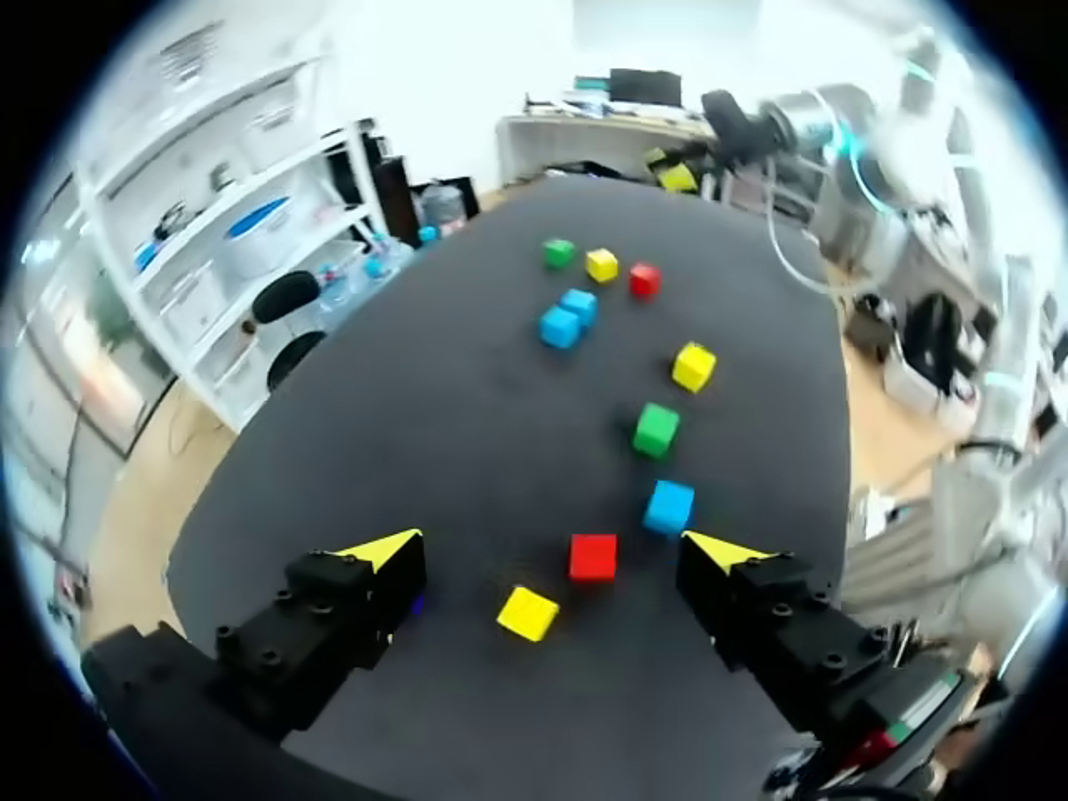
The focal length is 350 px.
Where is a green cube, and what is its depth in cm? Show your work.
Pixel: (658, 424)
Edge pixels: (645, 454), (664, 407)
Apparent size = √((664 − 645)² + (454 − 407)²) = 51 px
Actual size ≈ 4.3 cm
Distance = focal length × actual size ÷ apparent size = 350 × 4.3 ÷ 51 = 29.5 cm
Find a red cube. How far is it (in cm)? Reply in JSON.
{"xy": [591, 549], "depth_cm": 22.6}
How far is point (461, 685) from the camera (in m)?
0.19
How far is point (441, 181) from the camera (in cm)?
177.5
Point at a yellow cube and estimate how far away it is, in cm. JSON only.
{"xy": [528, 613], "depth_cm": 20.2}
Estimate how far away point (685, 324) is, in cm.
39.8
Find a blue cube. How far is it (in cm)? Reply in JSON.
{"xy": [673, 499], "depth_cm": 24.2}
